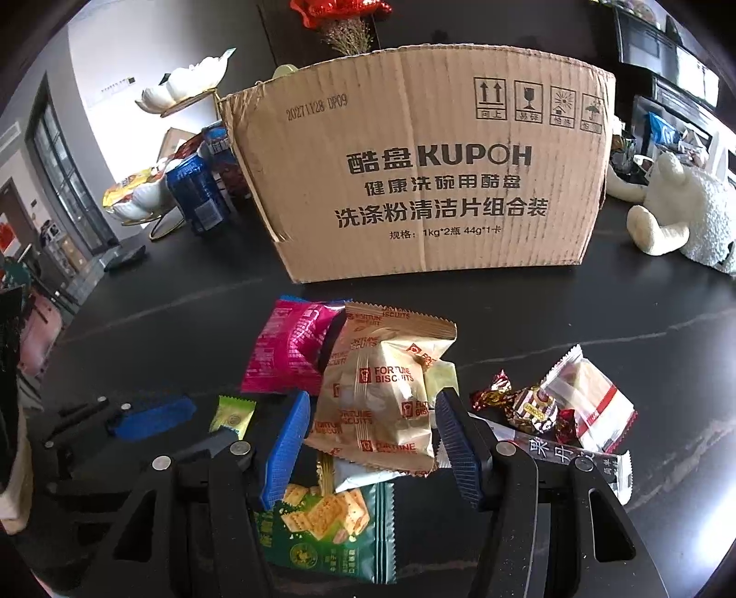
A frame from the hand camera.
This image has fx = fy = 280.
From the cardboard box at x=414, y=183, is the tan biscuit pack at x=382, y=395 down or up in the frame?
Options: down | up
down
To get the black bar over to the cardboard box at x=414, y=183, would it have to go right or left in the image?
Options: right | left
left
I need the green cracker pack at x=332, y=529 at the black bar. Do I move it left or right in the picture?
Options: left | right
right
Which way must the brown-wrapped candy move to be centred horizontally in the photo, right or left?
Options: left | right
left
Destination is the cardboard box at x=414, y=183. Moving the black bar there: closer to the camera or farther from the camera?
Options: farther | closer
farther
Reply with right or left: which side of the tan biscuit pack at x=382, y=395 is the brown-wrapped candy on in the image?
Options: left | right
right
